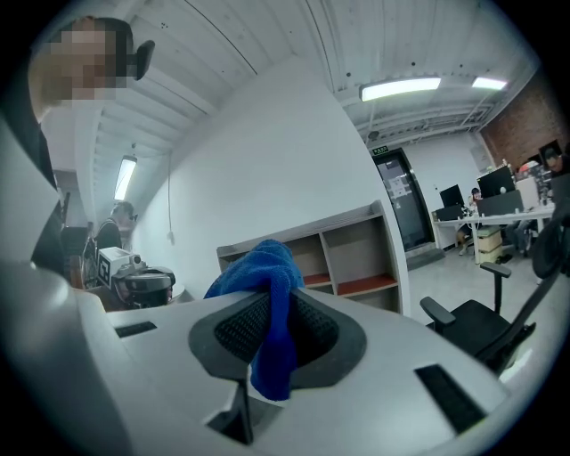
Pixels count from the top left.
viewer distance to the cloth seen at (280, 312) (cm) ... 9.7
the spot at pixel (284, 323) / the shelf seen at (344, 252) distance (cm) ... 58.6
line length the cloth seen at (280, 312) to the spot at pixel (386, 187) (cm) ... 369.2
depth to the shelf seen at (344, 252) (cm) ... 60.6
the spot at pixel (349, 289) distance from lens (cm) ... 50.1
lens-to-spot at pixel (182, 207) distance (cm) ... 124.0
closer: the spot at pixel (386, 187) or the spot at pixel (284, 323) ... spot at pixel (284, 323)
